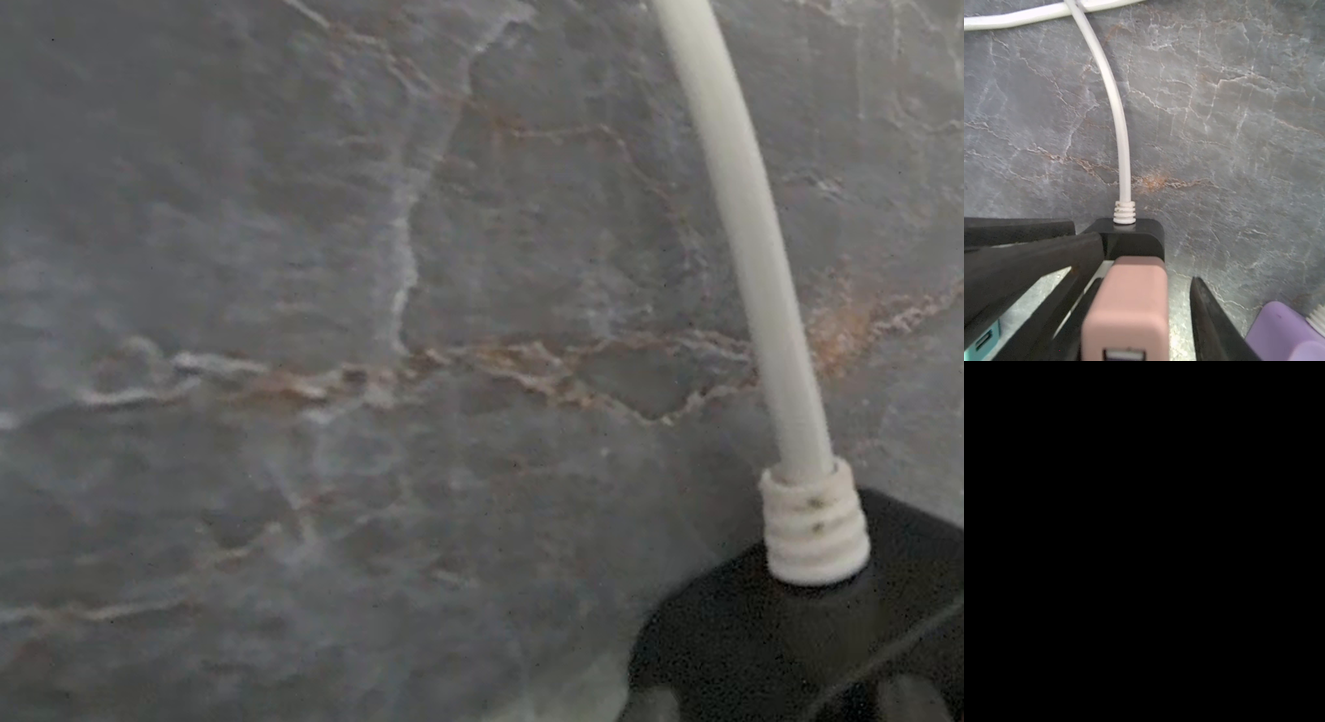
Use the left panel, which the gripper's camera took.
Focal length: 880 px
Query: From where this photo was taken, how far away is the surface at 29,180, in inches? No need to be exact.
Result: about 4 in
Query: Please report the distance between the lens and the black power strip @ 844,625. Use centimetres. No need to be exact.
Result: about 10 cm
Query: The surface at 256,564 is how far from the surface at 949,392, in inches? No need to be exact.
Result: about 4 in
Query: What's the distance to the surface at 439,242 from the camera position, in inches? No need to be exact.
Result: about 4 in
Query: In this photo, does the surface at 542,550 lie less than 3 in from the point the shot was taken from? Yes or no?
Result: no
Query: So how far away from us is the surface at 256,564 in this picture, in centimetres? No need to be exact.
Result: about 10 cm
